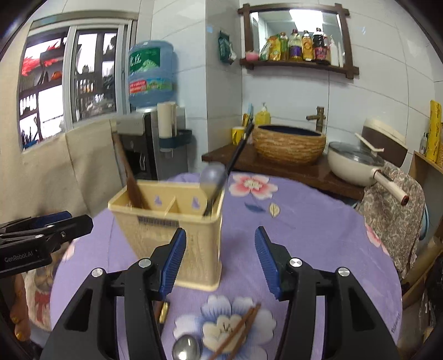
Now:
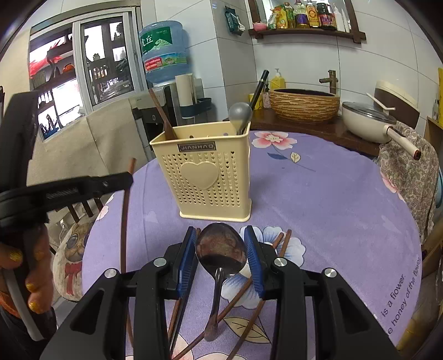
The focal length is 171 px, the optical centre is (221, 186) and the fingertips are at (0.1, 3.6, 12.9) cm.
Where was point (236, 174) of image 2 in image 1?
[203, 251]
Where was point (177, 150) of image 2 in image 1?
[137, 221]
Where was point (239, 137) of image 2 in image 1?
[205, 222]
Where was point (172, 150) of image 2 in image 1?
[131, 220]
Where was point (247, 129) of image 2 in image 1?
[220, 199]
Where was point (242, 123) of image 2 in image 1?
[214, 191]
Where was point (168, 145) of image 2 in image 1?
[127, 215]
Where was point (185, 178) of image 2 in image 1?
[146, 246]
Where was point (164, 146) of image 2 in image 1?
[123, 215]
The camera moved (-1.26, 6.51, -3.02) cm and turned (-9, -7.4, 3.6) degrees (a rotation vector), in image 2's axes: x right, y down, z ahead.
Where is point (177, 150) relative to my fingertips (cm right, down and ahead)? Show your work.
Same point in image 1: (137, 221)
Lens distortion: too large to triangulate
Depth: about 22.4 cm
Right of the camera: about -5.9 cm
Down from the camera: about -5.0 cm
Offset = (right, down, depth) - fingertips = (-5.9, -5.0, 22.4) - (0.1, 3.6, 12.9) = (-6.0, -8.6, 9.5) cm
Is that point where the fingertips would close? no
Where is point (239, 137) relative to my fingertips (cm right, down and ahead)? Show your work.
Same point in image 1: (205, 222)
Lens distortion: small
With the camera's turn undone = (205, 222) rotated by (9, 7.4, -3.6) degrees = (229, 195)
Parallax in y = 195 - 137 = 58 px
Pixels from centre = 195 - 186 = 9 px
Depth = (focal length * move down - pixels from centre * move ahead) / parallax = (171 * 6.51 - 9 * (-3.02)) / 58 = (1113.21 - (-27.18)) / 58 = 1140.39 / 58 = 19.7 cm
Right of the camera: about 2.1 cm
Down from the camera: about -5.9 cm
Offset = (right, down, depth) - fingertips = (2.1, -5.9, 19.7) - (0.1, 3.6, 12.9) = (2.0, -9.5, 6.8) cm
Is that point where the fingertips would close? no
